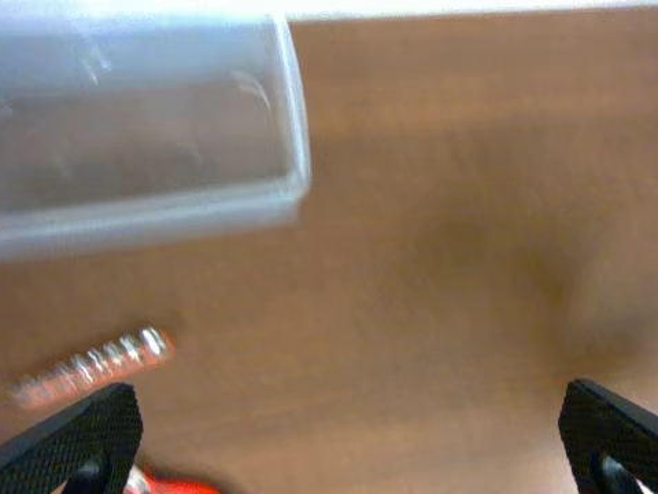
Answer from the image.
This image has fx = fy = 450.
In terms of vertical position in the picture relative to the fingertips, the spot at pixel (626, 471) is further down.
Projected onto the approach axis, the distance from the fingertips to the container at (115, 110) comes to 14.8 inches.
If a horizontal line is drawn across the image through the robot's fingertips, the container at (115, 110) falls above it.
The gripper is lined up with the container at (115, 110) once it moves 9.2 inches to the left and 0.1 inches up.
